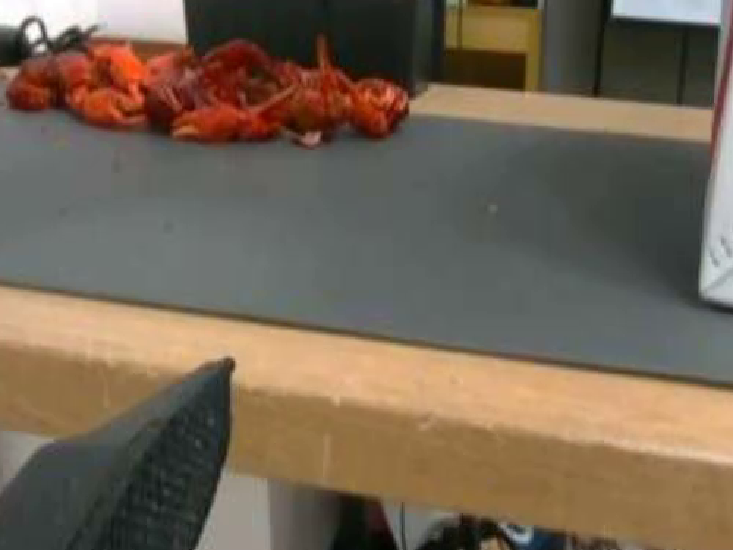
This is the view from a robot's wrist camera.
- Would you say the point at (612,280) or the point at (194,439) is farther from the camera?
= point at (612,280)
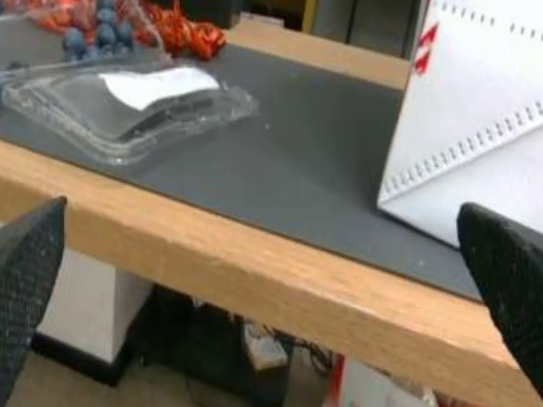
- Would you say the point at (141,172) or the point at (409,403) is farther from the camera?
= point at (409,403)
